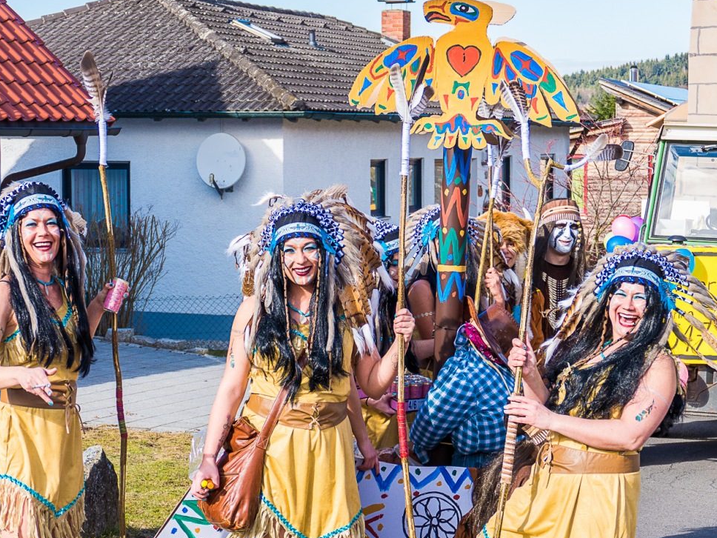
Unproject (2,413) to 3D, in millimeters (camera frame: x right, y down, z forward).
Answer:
(-1423, 576, 4120)

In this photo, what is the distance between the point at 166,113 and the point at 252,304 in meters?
12.7

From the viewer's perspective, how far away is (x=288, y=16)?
23.6 meters

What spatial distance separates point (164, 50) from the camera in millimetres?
18413

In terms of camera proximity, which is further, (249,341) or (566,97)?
(566,97)

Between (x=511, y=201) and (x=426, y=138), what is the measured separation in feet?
7.01

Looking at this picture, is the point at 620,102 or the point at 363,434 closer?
the point at 363,434

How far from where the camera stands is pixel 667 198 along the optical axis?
8755 mm

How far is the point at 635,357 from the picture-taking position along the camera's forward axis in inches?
146

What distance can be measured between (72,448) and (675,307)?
2.47m

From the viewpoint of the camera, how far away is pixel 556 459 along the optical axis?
3730mm

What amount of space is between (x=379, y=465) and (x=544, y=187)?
158 centimetres

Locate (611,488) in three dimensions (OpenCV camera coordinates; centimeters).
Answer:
(89, 77, 364)

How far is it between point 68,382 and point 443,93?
7.33 feet

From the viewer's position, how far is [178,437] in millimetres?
8658

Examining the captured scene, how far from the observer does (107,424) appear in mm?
8972

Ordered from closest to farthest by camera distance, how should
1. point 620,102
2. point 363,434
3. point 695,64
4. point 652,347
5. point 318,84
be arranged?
point 652,347, point 363,434, point 695,64, point 318,84, point 620,102

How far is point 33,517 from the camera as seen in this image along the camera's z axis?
404 cm

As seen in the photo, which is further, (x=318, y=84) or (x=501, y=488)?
(x=318, y=84)

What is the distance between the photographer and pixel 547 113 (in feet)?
16.0

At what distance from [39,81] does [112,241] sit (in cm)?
889

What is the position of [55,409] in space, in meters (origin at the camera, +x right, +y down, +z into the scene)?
(-1.23, 0.57, 4.19)

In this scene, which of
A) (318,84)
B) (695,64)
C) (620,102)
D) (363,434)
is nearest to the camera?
(363,434)
